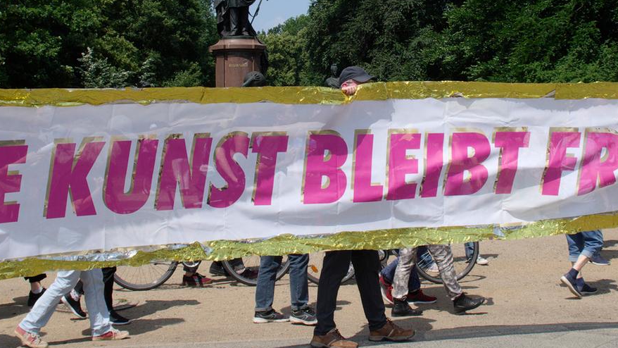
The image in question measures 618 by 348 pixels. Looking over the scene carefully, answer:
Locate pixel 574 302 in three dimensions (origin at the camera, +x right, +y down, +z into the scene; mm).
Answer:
(2389, 1157, 8314)

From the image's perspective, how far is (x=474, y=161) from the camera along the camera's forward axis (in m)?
6.53

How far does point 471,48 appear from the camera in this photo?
126ft

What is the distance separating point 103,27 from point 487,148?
5224 centimetres

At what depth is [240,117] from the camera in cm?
623

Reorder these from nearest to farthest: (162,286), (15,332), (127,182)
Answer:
(127,182) → (15,332) → (162,286)

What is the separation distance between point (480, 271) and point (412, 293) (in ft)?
7.34

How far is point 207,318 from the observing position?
26.8ft

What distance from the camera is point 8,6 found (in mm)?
22469

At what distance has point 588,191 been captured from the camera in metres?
6.67

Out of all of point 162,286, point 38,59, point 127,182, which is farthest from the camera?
point 38,59

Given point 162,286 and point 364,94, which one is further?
point 162,286

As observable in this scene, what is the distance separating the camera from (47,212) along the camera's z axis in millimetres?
5838

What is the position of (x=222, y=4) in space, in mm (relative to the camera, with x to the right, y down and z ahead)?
(-1772, -3499, 19179)

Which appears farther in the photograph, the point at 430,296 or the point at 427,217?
the point at 430,296

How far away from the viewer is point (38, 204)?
5.82 meters

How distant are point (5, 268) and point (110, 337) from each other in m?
1.94

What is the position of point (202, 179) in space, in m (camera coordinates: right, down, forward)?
(-0.70, 0.03, 6.16)

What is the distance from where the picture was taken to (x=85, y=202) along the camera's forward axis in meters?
5.92

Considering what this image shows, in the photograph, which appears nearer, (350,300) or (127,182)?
(127,182)

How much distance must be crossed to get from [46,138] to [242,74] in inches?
513

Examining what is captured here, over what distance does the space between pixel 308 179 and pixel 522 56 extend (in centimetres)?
3016

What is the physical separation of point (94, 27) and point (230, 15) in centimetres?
2634
